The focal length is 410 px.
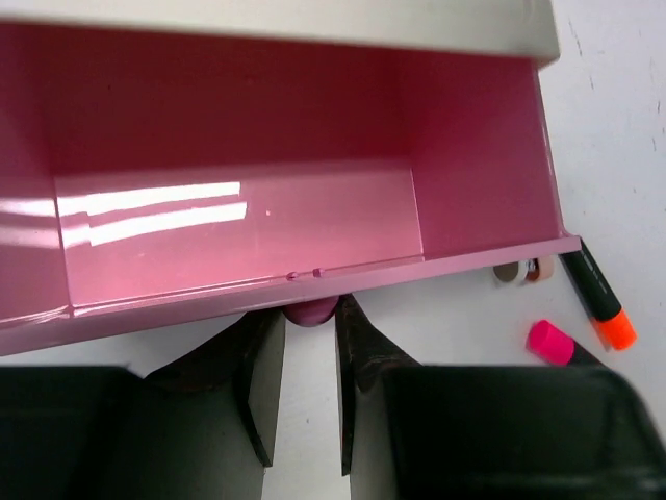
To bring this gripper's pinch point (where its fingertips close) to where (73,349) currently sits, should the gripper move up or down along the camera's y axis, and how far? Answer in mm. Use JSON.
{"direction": "down", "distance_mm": 32}

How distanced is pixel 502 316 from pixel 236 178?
24.2 centimetres

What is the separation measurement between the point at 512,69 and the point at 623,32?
1.335 feet

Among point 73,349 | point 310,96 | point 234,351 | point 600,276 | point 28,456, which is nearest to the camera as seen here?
point 28,456

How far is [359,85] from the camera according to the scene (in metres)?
0.185

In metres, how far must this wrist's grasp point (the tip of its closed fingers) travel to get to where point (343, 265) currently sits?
0.038

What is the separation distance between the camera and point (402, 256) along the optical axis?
19.3 cm

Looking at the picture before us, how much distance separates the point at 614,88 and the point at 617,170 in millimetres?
84

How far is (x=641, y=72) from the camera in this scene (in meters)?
0.420

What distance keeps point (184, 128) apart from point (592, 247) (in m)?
0.363

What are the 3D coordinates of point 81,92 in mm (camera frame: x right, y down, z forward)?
(-90, -60, 149)

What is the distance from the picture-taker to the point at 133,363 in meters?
0.214

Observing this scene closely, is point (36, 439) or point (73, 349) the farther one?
point (73, 349)

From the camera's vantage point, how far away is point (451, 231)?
17.7 centimetres

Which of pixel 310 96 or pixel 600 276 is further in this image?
pixel 600 276

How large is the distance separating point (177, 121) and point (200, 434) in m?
0.139

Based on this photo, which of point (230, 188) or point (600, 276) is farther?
point (600, 276)

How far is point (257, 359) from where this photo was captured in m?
0.091

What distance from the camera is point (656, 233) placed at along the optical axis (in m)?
0.405

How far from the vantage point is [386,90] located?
189mm

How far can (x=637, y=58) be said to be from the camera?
419 mm

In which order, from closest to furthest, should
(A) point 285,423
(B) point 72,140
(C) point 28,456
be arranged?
(C) point 28,456 < (B) point 72,140 < (A) point 285,423

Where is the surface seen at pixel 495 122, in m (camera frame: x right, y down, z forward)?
(0.061, -0.047, 0.145)

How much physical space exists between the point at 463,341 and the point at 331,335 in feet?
0.349

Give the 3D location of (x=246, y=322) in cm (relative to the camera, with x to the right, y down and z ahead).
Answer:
(-2.1, 1.8, 10.9)

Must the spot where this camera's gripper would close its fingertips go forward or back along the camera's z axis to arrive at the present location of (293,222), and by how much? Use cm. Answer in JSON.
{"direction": "forward", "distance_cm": 2.6}

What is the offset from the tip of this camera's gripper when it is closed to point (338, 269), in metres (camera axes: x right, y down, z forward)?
(0.011, -0.010, 0.029)
